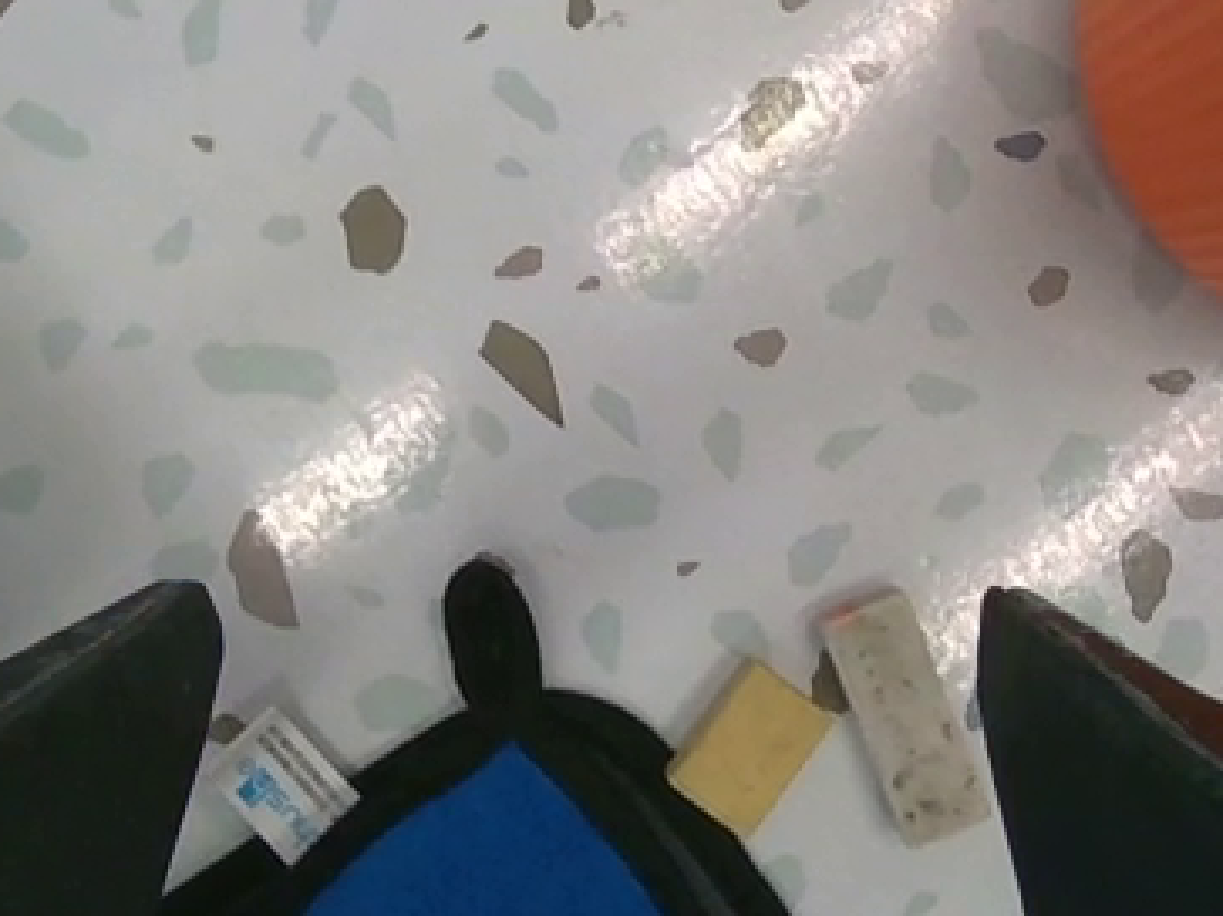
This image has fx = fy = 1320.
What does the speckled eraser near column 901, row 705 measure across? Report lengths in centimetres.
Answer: 2.0 centimetres
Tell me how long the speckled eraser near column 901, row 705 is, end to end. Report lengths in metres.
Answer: 0.054 metres
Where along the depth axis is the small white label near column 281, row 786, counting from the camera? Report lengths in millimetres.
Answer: 284 millimetres
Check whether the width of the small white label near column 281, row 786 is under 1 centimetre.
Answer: no
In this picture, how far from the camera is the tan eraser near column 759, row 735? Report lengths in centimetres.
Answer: 28.2 centimetres
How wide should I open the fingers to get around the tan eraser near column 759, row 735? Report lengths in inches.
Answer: 1.2 inches
